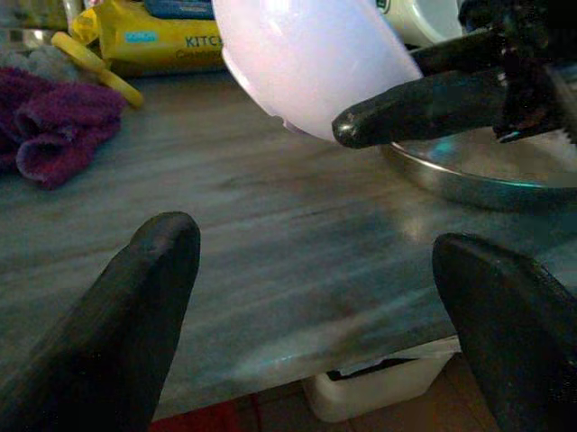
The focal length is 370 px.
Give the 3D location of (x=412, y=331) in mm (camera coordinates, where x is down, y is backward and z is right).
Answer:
(43, -136, 44)

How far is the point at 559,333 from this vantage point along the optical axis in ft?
0.19

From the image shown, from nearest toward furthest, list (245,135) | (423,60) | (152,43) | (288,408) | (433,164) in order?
(423,60), (433,164), (245,135), (152,43), (288,408)

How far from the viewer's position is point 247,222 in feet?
0.60

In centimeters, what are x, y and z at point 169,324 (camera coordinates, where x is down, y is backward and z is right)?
(2.3, -7.8, -2.7)

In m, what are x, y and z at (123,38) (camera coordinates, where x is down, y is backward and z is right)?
(-0.161, -0.326, -0.154)

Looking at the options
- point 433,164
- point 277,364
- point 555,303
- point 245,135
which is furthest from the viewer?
point 245,135

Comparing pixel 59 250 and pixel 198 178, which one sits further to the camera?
pixel 198 178

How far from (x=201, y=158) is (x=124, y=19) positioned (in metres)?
0.20

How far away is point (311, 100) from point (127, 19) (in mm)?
283

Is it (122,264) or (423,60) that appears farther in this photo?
(423,60)

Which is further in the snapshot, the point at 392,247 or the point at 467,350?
the point at 392,247

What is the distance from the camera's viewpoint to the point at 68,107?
8.40 inches

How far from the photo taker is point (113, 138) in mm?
255

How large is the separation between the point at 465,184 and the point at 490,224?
0.02 m

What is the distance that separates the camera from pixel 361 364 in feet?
0.44

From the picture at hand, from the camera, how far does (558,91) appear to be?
0.386 feet

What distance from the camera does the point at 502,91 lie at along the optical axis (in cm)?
13.0

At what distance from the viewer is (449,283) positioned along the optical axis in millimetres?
93

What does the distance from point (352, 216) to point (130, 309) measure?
5.57 inches

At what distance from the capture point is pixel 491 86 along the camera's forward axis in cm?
13.0

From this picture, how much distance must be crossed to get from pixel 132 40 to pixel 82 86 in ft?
0.43
